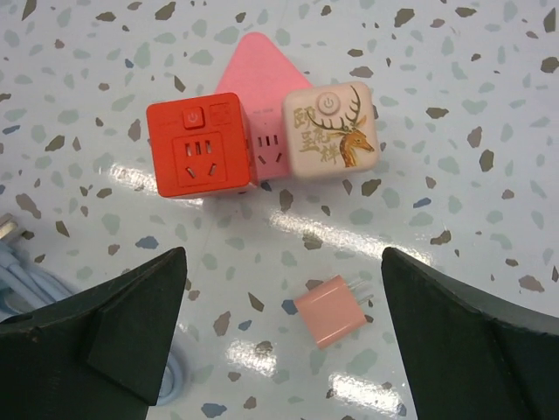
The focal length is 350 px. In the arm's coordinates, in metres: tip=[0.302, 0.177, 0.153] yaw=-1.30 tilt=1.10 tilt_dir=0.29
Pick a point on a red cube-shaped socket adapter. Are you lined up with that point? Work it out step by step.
Red cube-shaped socket adapter: at (203, 157)
Going straight down, the gripper lands at: (291, 273)
Offset right in the picture ≈ -0.052 m
Offset up in the picture ≈ 0.067 m
Picture right, in the arm's axes = (cos(yaw), sin(yaw)) = (cos(-1.30), sin(-1.30)) = (0.267, -0.964)
Picture up, in the arm's axes = (-sin(yaw), cos(yaw)) = (0.964, 0.267)
Move = offset right · picture right + offset up · picture up = -0.052 · (0.267, -0.964) + 0.067 · (0.964, 0.267) = (0.051, 0.068) m
Target = tip + move = (0.302, 0.177) + (0.051, 0.068) = (0.353, 0.245) m
Distance to move = √(0.051² + 0.068²) = 0.085 m
Lined up (within 0.02 m)? 0.085 ≥ 0.02, so no
